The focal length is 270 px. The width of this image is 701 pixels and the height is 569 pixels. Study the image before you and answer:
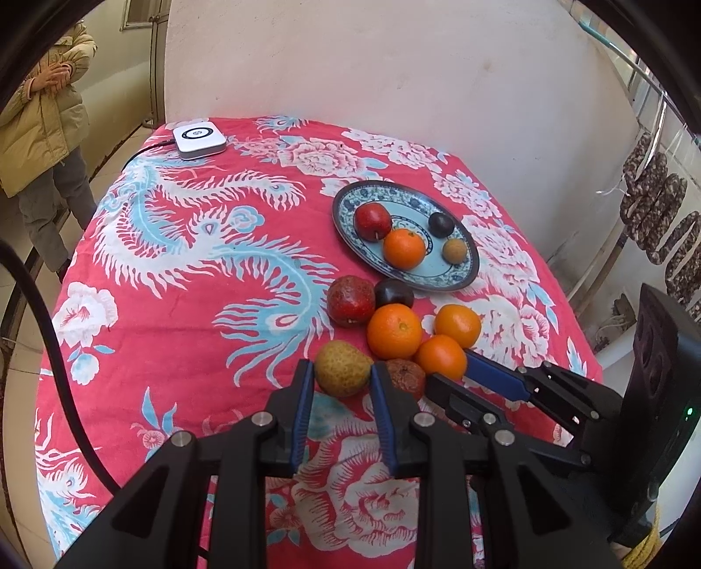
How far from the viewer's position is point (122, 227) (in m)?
0.171

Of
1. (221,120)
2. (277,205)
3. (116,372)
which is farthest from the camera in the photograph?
(221,120)

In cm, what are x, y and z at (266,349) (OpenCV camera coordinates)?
(-4.2, 2.9, 15.2)

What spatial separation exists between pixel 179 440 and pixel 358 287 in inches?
4.92

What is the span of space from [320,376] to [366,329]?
57mm

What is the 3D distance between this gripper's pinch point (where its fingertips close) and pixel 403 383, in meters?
0.036

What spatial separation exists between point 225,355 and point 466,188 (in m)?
0.420

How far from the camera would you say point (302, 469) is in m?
0.117

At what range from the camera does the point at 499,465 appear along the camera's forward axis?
0.175 feet

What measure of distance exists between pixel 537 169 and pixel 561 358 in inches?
22.51

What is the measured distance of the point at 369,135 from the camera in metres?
0.396

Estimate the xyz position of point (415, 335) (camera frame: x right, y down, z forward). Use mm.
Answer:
(44, 21, 150)

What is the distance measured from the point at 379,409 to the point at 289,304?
0.331ft

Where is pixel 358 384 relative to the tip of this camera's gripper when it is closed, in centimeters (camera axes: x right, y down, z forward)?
(0.9, 0.2, -1.9)

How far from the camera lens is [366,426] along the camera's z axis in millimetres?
138

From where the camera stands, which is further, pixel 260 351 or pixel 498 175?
pixel 498 175

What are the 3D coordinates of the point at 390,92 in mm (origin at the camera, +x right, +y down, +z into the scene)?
(85, -341, 339)

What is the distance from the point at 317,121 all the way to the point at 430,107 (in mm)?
205

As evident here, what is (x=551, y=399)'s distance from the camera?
0.389 feet

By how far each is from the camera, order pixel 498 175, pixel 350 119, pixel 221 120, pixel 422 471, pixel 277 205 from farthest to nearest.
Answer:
pixel 498 175, pixel 350 119, pixel 221 120, pixel 277 205, pixel 422 471

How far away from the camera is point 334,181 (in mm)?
272

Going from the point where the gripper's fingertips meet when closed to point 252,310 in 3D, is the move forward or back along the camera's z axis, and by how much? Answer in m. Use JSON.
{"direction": "forward", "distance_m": 0.034}

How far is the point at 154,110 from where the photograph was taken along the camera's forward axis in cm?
124.6

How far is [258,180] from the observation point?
0.797ft

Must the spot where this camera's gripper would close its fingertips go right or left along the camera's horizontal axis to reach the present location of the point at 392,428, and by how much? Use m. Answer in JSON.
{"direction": "right", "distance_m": 0.017}

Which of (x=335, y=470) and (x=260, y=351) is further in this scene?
(x=260, y=351)

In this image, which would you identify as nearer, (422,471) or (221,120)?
(422,471)
